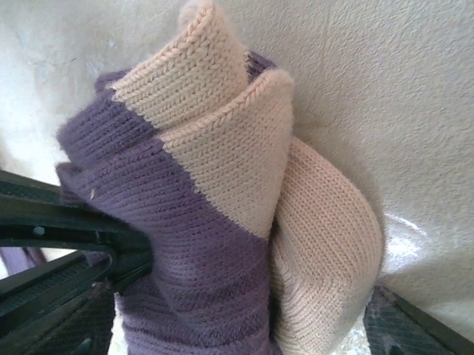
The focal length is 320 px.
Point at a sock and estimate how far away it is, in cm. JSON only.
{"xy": [176, 150], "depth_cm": 6.4}
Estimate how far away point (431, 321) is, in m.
0.071
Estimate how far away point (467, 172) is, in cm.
7.1
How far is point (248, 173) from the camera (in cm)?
6.9
